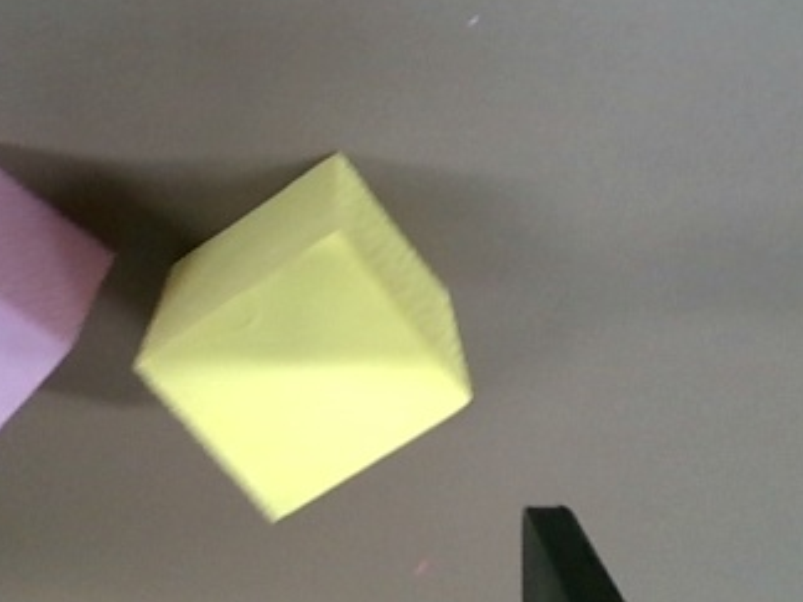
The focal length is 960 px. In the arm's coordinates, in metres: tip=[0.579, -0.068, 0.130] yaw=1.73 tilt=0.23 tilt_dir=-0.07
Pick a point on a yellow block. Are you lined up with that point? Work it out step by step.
Yellow block: pixel (303, 340)
Going straight down, the gripper lands at: (273, 316)
Error right in the image ≈ 0.007 m
Error up in the image ≈ -0.007 m
Image right, in the arm's axes = (cos(yaw), sin(yaw)) = (cos(1.73), sin(1.73)) = (-0.159, 0.987)
Image up, in the arm's axes = (-sin(yaw), cos(yaw)) = (-0.987, -0.159)
Move = error right × image right + error up × image up = 0.007 × (-0.159, 0.987) + (-0.007) × (-0.987, -0.159) = (0.006, 0.008) m
Target = tip + move = (0.579, -0.068) + (0.006, 0.008) = (0.585, -0.060) m
Length of the move = √(0.006² + 0.008²) = 0.010 m
Lined up (within 0.02 m)? 0.010 < 0.02, so yes
